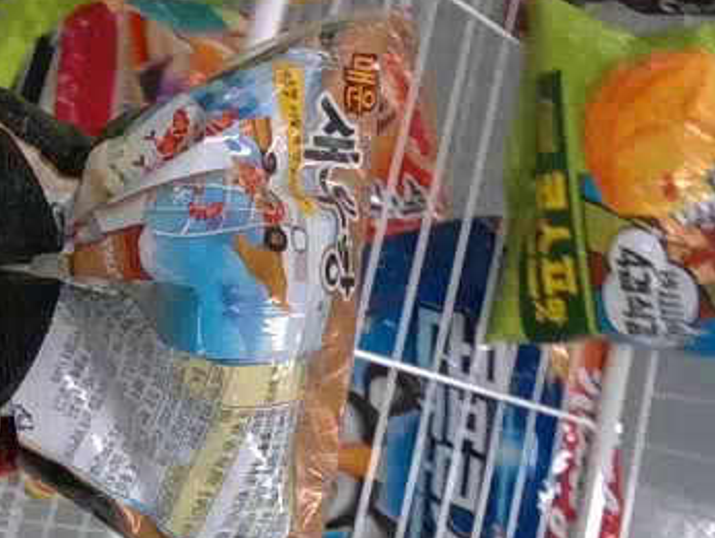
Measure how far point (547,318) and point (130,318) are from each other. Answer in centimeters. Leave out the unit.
22.7
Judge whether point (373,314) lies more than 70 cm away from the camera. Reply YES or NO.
NO
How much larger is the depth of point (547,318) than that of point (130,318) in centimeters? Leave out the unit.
18.5
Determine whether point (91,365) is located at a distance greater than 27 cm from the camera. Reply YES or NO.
NO
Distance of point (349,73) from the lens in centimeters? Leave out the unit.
20.4
